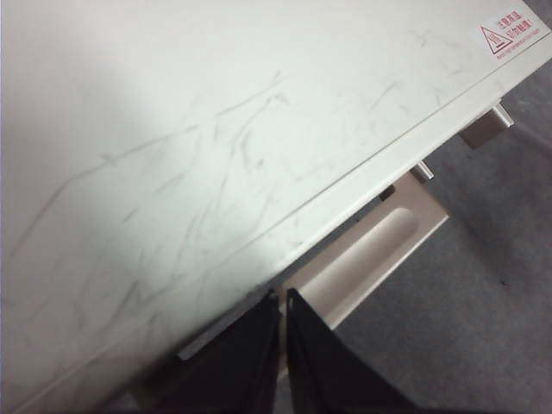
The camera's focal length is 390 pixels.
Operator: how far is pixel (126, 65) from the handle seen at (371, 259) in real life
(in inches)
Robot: 4.1
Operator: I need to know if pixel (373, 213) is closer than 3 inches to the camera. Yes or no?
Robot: no
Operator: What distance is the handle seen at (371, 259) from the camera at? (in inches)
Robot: 5.8
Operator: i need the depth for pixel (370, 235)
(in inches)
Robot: 5.9
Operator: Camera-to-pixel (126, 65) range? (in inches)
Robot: 4.4
